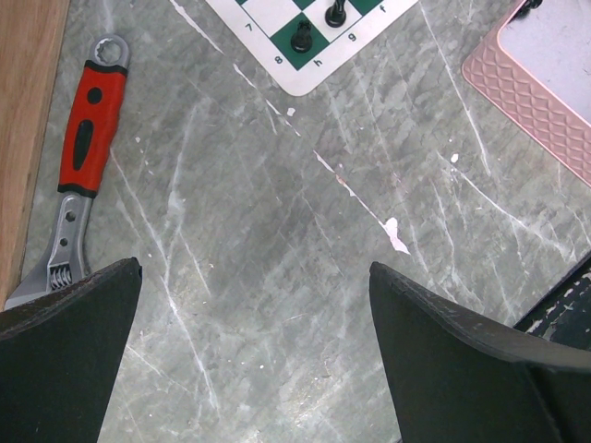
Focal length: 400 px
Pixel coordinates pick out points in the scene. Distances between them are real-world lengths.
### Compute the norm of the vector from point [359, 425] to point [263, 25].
Approximately 33.8 centimetres.

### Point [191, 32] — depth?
Approximately 33.0 centimetres.

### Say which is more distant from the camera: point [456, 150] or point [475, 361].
Point [456, 150].

